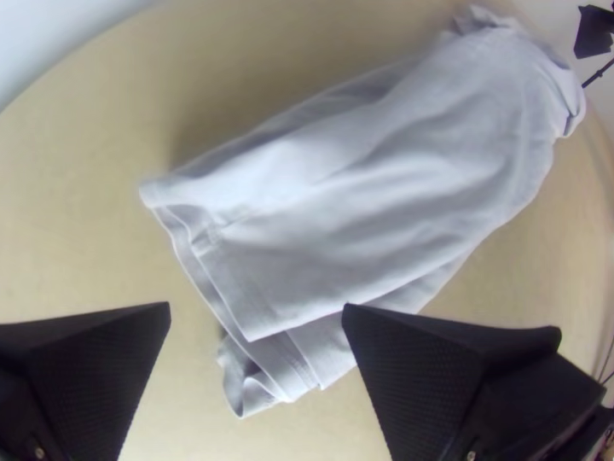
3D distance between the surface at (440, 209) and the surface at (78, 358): 198 mm.
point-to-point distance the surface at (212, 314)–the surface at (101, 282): 79 mm.
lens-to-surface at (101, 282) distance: 156 mm.
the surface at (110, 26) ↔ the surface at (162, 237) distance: 254 mm.
